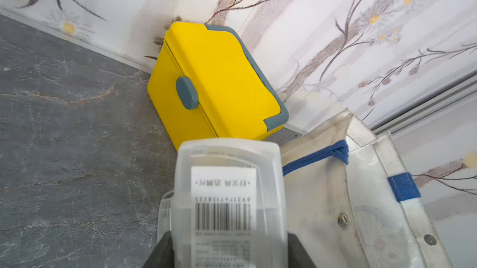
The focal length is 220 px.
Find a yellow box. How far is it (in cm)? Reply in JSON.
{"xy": [212, 94], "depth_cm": 30.1}
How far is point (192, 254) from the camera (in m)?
0.070
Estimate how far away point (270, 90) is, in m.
0.385
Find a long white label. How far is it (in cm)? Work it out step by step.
Pixel: (236, 258)
Edge pixels: (191, 241), (253, 241)
Size in the image = 253 - 191 = 62 px
Physical size ≈ 2.0 cm
Distance from the camera = focal length · physical size / size in the image = 220 · 2.0 / 62 = 7.1 cm
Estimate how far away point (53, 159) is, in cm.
29.1
